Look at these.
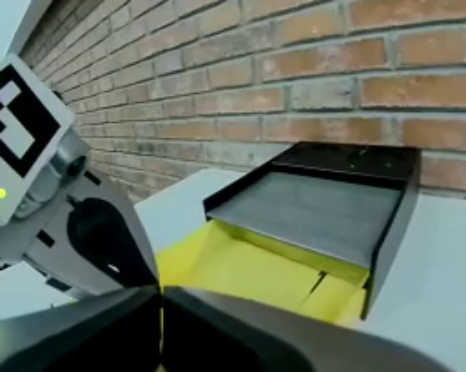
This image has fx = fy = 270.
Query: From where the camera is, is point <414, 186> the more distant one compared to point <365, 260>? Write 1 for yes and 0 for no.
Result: 1
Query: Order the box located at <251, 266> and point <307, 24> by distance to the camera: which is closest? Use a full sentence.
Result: Of the box located at <251, 266> and point <307, 24>, the shallower in depth is the box located at <251, 266>.
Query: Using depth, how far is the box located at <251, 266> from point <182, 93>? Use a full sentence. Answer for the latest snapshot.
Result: Point <182, 93> lies at a distance from the box located at <251, 266> of about 46.1 centimeters.
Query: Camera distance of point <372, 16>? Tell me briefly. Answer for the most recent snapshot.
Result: The camera is separated from point <372, 16> by 34.4 centimeters.
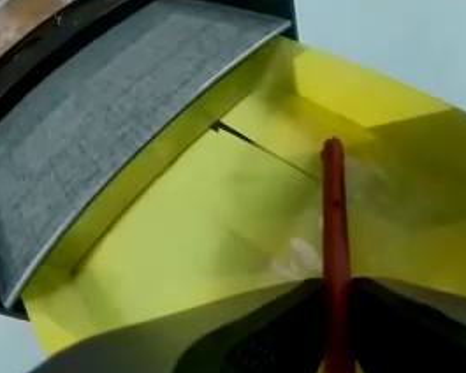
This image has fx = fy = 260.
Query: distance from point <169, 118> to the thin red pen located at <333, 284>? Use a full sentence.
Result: The thin red pen located at <333, 284> lies at a distance from point <169, 118> of about 9.9 centimeters.
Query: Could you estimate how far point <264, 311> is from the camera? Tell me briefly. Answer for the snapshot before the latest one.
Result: Along the camera's viewing axis, point <264, 311> is 8.9 centimeters out.
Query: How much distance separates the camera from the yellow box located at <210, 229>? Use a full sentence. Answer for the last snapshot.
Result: The yellow box located at <210, 229> is at a depth of 14.6 centimeters.
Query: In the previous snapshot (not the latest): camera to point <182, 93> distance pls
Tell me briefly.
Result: Point <182, 93> appears at a camera distance of 63.0 centimeters.
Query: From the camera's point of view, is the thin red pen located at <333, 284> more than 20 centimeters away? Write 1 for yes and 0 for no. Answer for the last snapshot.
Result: 0
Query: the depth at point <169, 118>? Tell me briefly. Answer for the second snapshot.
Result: The distance between the lens and point <169, 118> is 11.7 centimeters.
